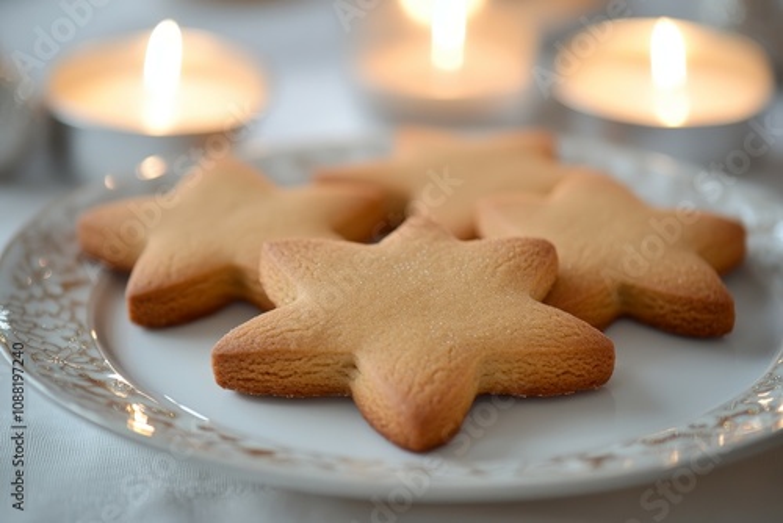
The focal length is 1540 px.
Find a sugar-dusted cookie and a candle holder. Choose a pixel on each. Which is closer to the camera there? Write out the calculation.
Sugar-dusted cookie: at (412, 329), depth ≈ 27.3 cm
Candle holder: at (143, 116), depth ≈ 37.9 cm
Compare the depths: 27.3 < 37.9
Closer: sugar-dusted cookie
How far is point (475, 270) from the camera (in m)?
0.287
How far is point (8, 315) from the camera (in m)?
0.288
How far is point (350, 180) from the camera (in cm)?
33.0
